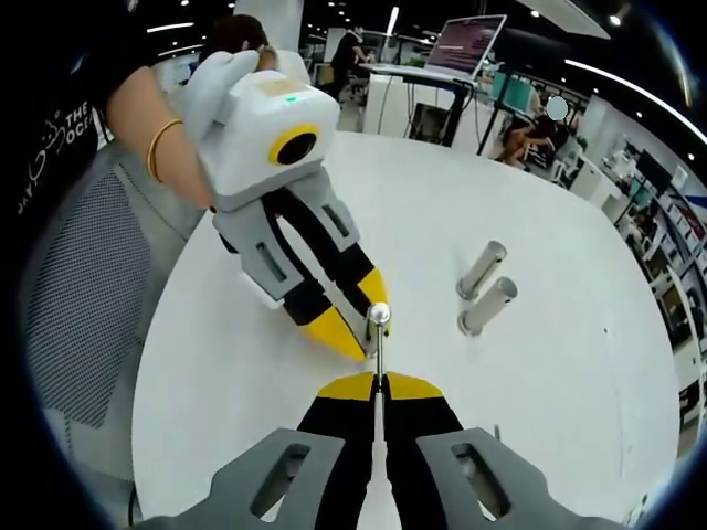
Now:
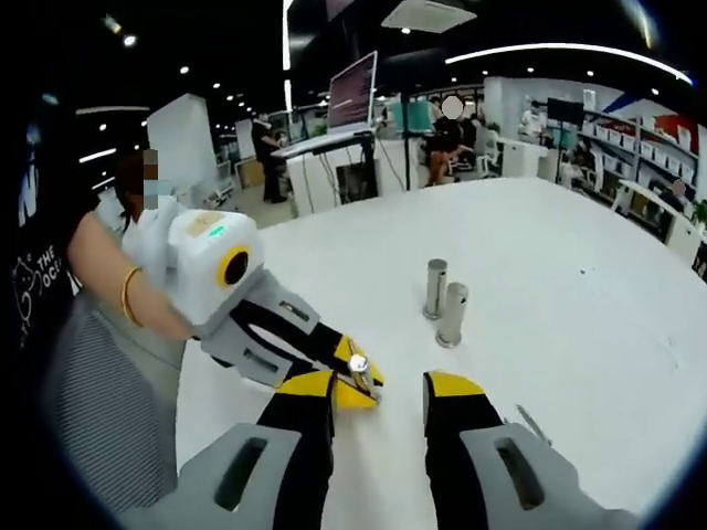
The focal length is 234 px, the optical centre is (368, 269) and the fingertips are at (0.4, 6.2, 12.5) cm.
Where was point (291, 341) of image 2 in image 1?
[316, 252]
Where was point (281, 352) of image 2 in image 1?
[296, 261]
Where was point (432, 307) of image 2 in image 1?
[468, 286]
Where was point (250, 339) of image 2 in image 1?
[270, 232]
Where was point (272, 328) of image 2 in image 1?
[302, 230]
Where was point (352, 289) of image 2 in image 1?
[400, 228]
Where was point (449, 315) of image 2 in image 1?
[483, 304]
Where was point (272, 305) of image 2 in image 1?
[314, 204]
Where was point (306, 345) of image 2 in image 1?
[331, 262]
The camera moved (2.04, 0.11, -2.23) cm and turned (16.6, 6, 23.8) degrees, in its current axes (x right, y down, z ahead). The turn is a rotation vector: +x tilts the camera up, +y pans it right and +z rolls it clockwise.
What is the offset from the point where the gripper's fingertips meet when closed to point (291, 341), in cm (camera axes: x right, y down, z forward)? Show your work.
In image 1: (316, 252)
Lens distortion: too large to triangulate
Depth by eye: about 16.6 cm
Right of the camera: about -5.9 cm
Down from the camera: about 5.5 cm
Offset = (right, down, depth) - fingertips = (-5.9, 5.5, 16.6) - (0.4, 6.2, 12.5) = (-6.3, -0.7, 4.1) cm
Between the fingers? no
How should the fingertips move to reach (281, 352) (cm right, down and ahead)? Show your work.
In image 1: (296, 261)
Lens distortion: too large to triangulate
Depth by eye: about 14.9 cm
Right of the camera: about -6.1 cm
Down from the camera: about 5.8 cm
Offset = (right, down, depth) - fingertips = (-6.1, 5.8, 14.9) - (0.4, 6.2, 12.5) = (-6.5, -0.4, 2.4) cm
Between the fingers? no
